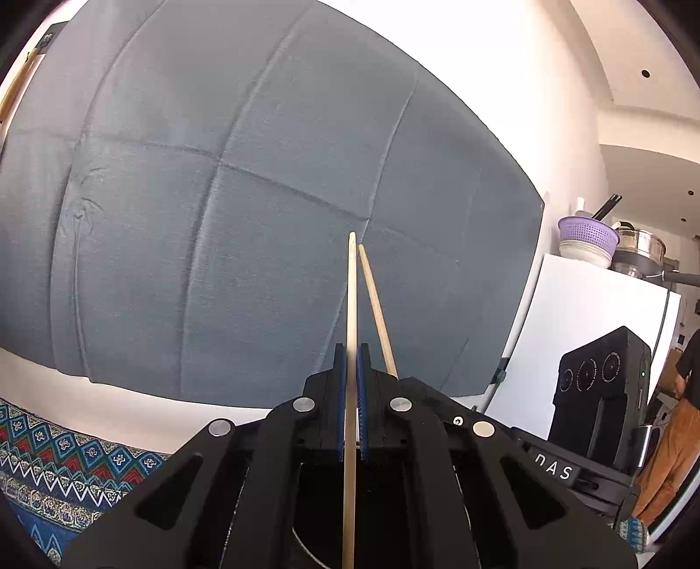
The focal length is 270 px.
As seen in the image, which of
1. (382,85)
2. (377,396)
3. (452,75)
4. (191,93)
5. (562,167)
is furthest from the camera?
(562,167)

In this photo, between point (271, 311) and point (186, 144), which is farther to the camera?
point (271, 311)

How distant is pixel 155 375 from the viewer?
10.55 inches

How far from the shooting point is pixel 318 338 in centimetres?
36.9

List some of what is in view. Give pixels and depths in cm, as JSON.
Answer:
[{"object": "upright chopstick", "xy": [351, 350], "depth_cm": 12.0}]

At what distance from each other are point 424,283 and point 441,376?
24.4cm

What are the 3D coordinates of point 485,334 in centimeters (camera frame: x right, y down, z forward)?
(34.2, 12.3, 60.8)

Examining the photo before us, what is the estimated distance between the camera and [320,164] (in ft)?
1.011

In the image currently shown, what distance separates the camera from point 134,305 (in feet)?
0.783

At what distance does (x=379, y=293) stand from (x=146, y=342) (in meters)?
0.331

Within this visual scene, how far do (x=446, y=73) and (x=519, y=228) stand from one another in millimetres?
423

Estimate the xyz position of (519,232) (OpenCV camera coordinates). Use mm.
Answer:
(439, -136, 587)

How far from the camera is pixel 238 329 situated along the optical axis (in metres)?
0.311

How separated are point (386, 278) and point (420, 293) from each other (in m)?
0.082

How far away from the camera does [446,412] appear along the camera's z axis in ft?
0.373

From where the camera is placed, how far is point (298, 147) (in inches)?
11.39

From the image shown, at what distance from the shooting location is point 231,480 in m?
0.054

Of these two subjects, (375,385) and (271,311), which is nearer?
(375,385)
